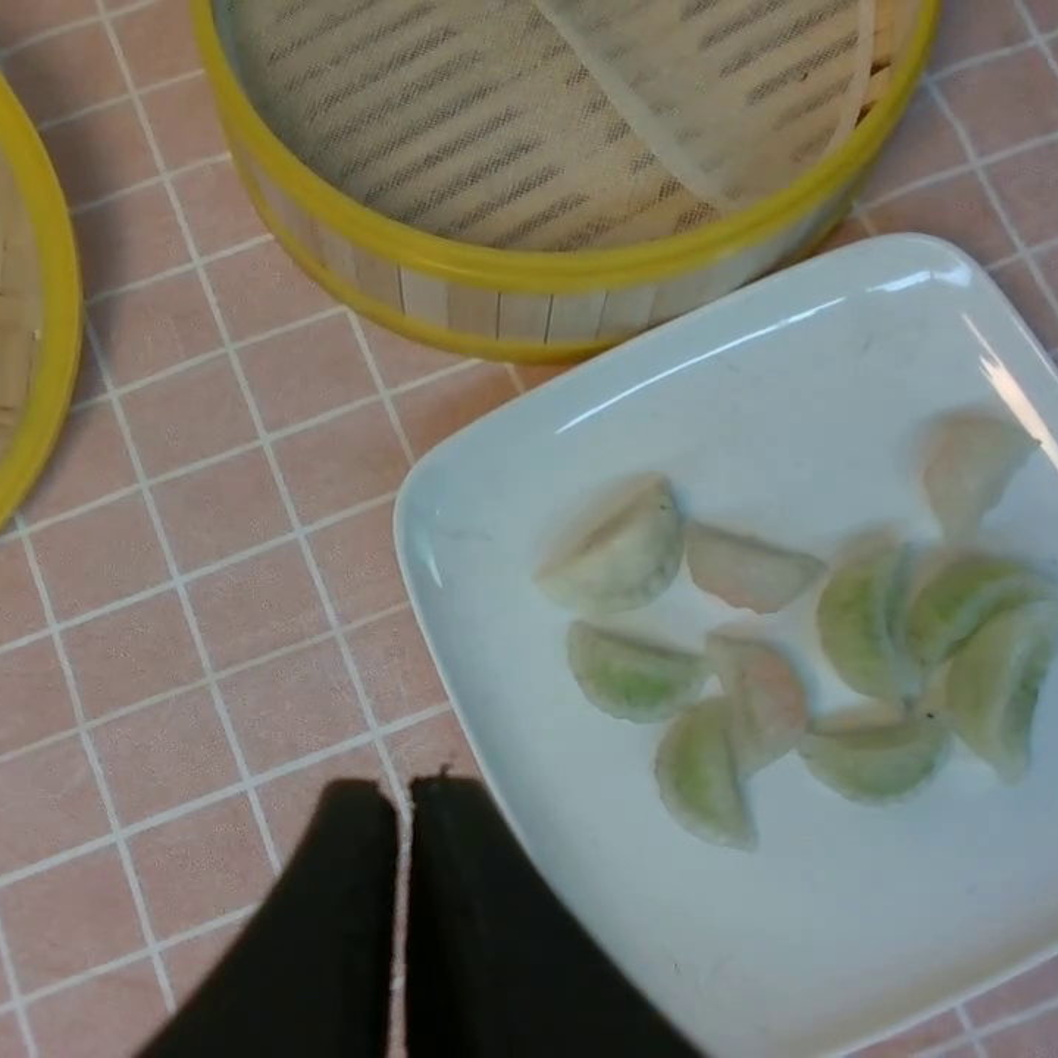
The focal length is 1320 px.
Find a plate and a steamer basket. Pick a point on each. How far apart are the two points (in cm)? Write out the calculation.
Plate: at (807, 942), depth ≈ 42.8 cm
Steamer basket: at (532, 306), depth ≈ 45.3 cm
Offset in the image plane ≈ 22.6 cm
Depth offset = 45.3 - 42.8 = 2.5 cm
Straight-line distance = √(offset in the image plane² + depth offset²) = √(22.6² + 2.5²) = 22.7 cm
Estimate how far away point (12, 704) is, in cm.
47.1
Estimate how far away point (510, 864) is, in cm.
9.8
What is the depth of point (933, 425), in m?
0.469
